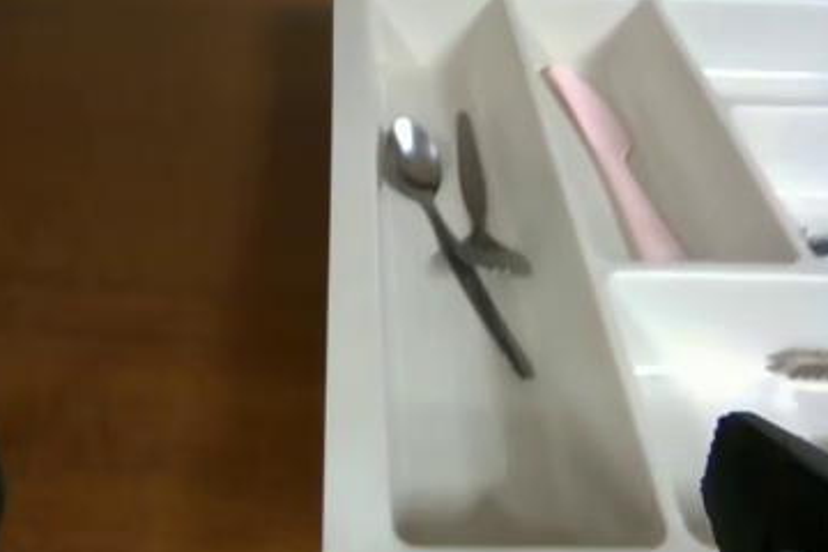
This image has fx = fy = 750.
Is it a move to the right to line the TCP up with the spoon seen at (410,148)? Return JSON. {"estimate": true}
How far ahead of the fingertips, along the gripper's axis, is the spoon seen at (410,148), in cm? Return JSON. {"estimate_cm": 26.0}
